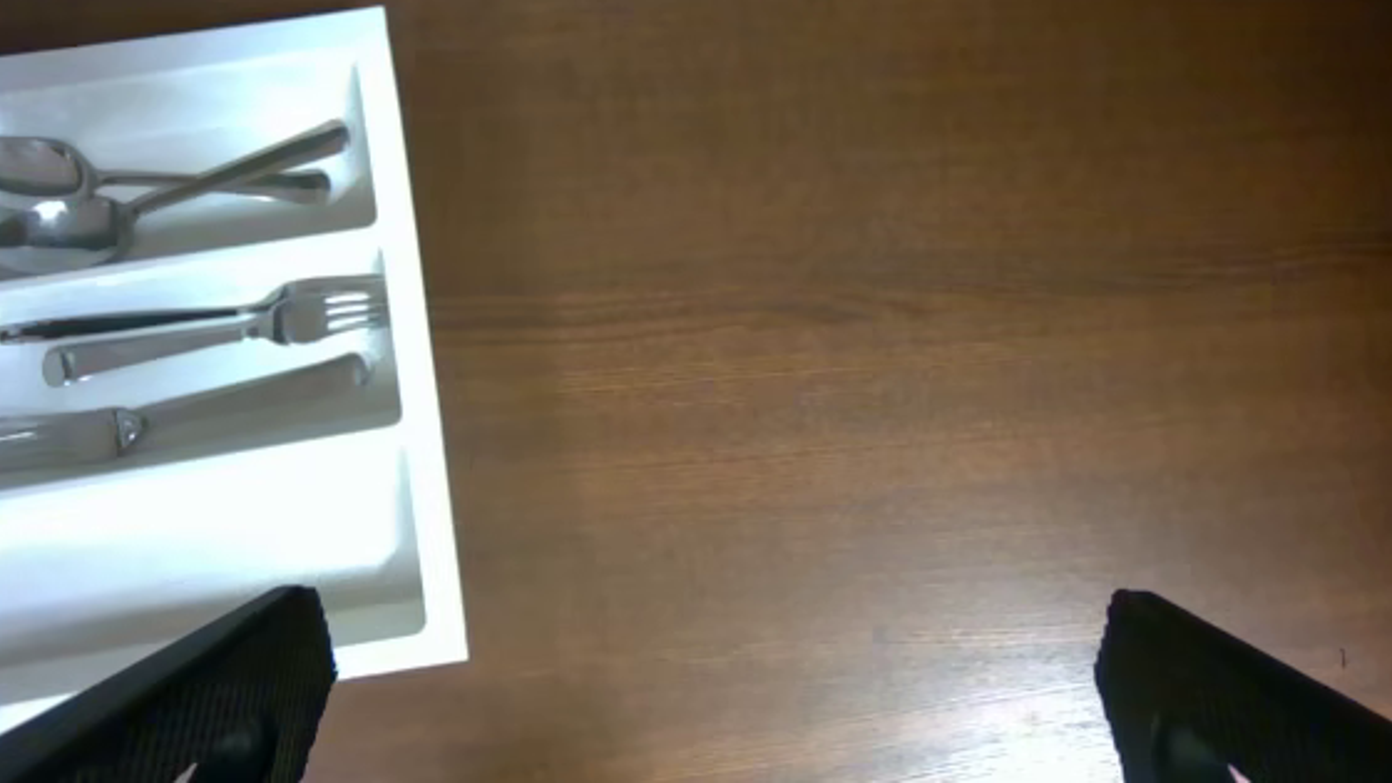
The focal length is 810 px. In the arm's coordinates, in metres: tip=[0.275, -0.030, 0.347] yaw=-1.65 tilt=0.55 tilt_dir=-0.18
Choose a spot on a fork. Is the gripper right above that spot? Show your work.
Fork: pixel (311, 314)
Where the gripper would land: (670, 474)
Error right in the picture ≈ -0.197 m
Error up in the picture ≈ 0.086 m
Picture right, in the arm's axes = (cos(yaw), sin(yaw)) = (cos(-1.65), sin(-1.65)) = (-0.079, -0.997)
Picture up, in the arm's axes = (-sin(yaw), cos(yaw)) = (0.997, -0.079)
Move = error right × picture right + error up × picture up = -0.197 × (-0.079, -0.997) + 0.086 × (0.997, -0.079) = (0.101, 0.190) m
New position = tip + move = (0.275, -0.030) + (0.101, 0.190) = (0.376, 0.160) m
Length of the move = √(0.101² + 0.190²) = 0.215 m
Lined up (within 0.02 m)? 0.215 ≥ 0.02, so no
